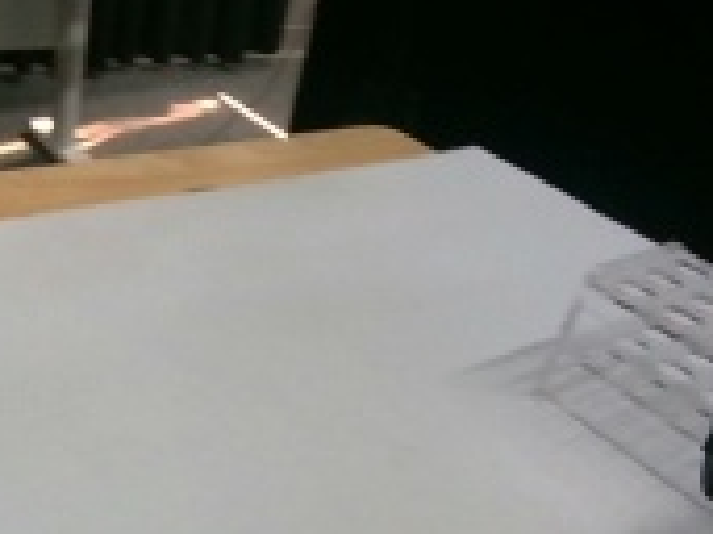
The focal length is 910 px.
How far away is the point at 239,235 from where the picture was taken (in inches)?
21.44

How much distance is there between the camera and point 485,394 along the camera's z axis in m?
0.46

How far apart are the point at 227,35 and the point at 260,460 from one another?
2491 millimetres

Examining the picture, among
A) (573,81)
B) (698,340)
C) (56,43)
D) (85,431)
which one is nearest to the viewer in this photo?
(85,431)

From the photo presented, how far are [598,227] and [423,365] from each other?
0.26 meters

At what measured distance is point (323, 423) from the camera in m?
0.41

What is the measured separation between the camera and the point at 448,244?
605 mm

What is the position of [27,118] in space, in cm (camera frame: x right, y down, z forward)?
(-79.2, -36.0, 209.4)

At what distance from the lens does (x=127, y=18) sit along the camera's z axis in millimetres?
2438

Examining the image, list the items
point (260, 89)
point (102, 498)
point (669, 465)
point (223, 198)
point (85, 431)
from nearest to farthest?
point (102, 498) < point (85, 431) < point (669, 465) < point (223, 198) < point (260, 89)

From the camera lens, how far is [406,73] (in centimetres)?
162.1

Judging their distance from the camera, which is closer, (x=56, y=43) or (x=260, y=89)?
(x=56, y=43)

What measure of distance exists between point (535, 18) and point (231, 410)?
1.12 m

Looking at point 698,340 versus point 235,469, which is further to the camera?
point 698,340

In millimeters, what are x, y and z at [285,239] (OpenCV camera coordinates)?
(-45, -16, 556)

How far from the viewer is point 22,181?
1.887ft

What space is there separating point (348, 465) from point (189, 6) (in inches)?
93.18

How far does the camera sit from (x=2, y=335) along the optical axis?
403 millimetres

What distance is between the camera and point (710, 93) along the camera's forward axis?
1.21 meters

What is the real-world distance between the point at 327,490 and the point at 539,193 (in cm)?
40.1

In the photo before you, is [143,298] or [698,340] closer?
[698,340]

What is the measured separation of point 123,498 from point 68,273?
16.5 centimetres

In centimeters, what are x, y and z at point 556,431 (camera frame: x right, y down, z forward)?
(9.2, 7.8, 45.2)
